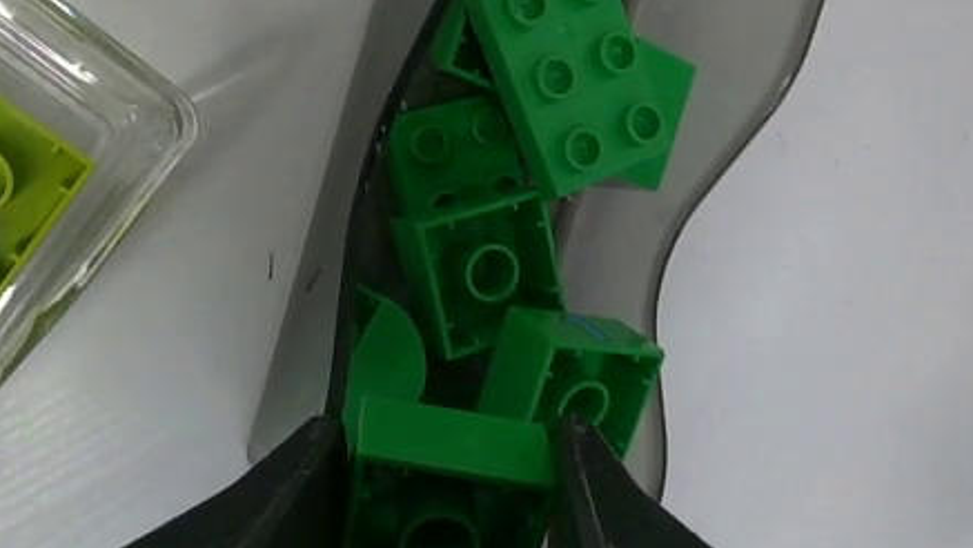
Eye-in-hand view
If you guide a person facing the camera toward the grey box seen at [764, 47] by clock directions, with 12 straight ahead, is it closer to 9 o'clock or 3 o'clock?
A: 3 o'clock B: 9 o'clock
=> B
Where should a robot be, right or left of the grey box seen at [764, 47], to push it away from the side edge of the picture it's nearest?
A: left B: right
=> B
